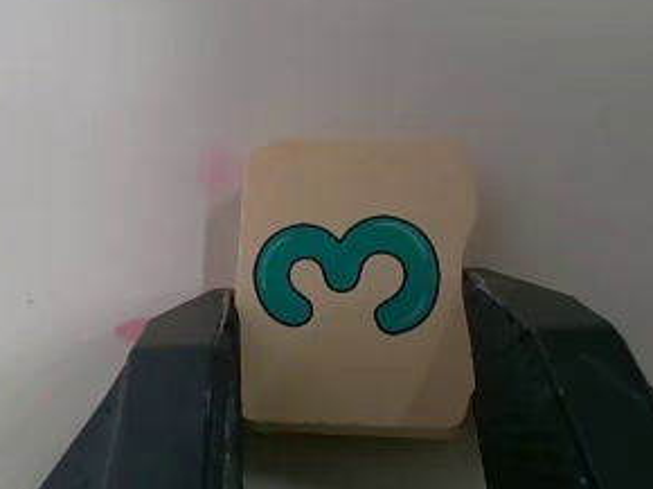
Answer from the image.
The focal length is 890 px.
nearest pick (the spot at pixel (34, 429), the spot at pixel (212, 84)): The spot at pixel (34, 429).
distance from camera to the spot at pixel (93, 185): 0.116 m.
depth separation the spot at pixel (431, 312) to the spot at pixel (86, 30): 0.028 m.
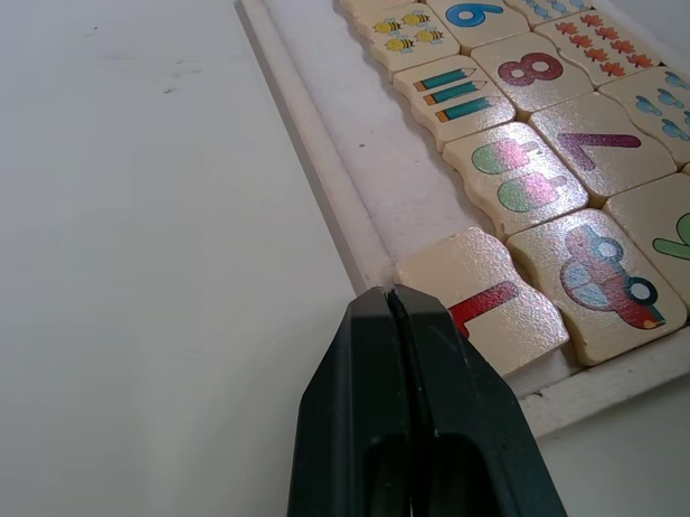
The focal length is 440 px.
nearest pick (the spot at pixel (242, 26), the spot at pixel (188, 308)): The spot at pixel (188, 308).
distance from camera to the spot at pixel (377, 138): 0.142 m.
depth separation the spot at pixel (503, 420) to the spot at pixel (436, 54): 0.093 m.
